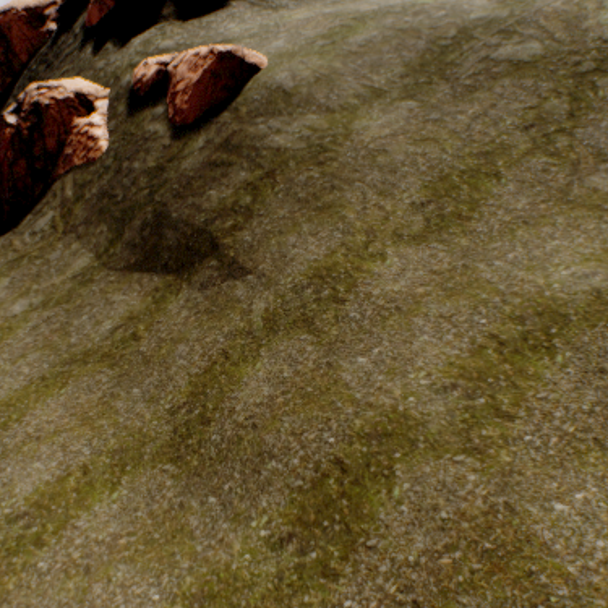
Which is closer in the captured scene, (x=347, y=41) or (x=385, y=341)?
(x=385, y=341)

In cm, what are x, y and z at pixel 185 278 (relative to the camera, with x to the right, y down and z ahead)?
(-259, -53, 1109)

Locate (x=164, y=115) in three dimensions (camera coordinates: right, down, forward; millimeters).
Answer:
(-4093, -5375, 15234)

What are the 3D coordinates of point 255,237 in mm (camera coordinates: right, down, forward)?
(-1048, -1333, 10828)

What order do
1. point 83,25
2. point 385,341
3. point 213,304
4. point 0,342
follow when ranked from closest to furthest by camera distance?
point 385,341 → point 213,304 → point 0,342 → point 83,25

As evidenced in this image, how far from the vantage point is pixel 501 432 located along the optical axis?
6713 millimetres

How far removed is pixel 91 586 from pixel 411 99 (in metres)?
11.9

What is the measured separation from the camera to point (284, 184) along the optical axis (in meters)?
11.6

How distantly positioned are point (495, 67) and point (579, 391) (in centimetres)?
897

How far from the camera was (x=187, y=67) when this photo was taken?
15.2 meters

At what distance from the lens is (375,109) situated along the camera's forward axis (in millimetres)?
12809

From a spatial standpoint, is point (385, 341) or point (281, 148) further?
point (281, 148)

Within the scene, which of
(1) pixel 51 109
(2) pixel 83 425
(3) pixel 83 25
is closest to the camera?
(2) pixel 83 425

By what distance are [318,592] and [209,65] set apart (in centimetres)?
1318

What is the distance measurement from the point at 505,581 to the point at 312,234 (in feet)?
22.7

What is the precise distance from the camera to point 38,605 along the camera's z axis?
620cm

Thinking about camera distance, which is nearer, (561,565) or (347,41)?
(561,565)

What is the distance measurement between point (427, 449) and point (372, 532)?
50.5 inches

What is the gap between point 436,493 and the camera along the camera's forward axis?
6.15 m

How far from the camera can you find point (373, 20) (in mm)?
15889

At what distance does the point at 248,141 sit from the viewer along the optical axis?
42.1 feet

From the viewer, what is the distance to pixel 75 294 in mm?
12399

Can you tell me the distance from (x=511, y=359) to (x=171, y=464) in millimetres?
5260
